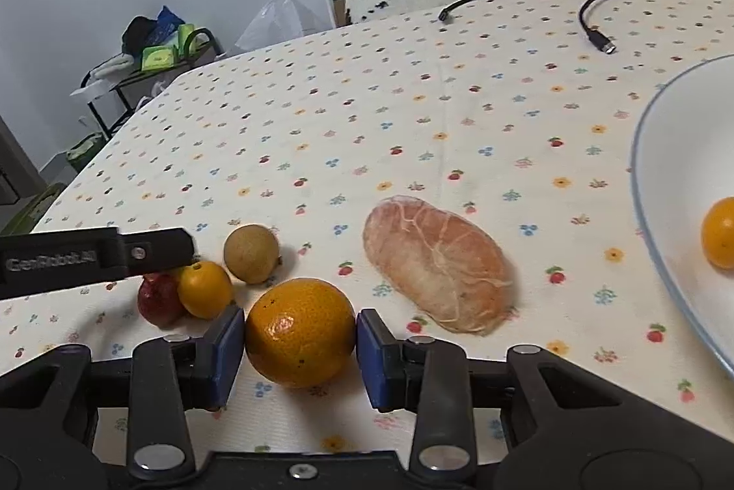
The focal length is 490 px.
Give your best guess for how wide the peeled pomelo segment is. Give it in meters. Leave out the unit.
0.036
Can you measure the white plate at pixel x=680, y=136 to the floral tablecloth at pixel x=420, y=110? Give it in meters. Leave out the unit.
0.162
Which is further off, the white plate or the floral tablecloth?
floral tablecloth
